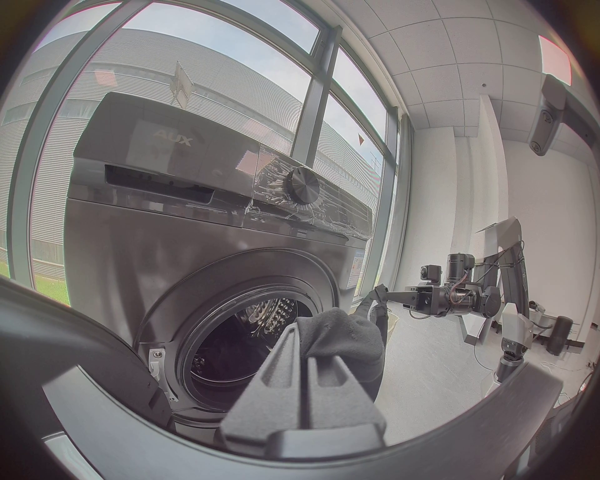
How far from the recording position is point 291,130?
0.987m

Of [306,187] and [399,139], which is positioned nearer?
[306,187]

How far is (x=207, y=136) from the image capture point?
0.508 feet

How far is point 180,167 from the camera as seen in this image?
137mm

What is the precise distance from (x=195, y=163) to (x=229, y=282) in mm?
160

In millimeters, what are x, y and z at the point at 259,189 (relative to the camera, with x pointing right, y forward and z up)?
(-53, 204, 66)

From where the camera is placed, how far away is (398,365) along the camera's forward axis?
815mm

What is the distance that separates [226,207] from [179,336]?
0.191 meters

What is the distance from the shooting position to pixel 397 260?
1954 millimetres

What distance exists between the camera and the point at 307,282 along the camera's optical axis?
0.325m

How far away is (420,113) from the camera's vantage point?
1.727 m

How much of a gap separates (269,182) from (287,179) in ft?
0.106

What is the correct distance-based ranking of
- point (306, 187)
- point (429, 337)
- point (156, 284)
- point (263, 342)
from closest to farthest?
point (156, 284), point (306, 187), point (263, 342), point (429, 337)

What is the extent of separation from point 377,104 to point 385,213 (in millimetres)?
1475

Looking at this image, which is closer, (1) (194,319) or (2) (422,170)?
(1) (194,319)

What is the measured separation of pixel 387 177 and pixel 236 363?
2.354 meters

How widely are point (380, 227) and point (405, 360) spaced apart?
1519mm

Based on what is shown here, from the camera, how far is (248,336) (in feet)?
1.857

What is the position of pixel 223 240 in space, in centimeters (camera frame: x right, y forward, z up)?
(-9.5, 19.3, -0.1)

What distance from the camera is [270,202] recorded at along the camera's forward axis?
0.217m

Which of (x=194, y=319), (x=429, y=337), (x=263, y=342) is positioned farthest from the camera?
(x=429, y=337)

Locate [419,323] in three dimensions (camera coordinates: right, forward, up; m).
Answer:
(1.375, 1.464, -0.965)

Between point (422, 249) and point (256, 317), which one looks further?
point (422, 249)
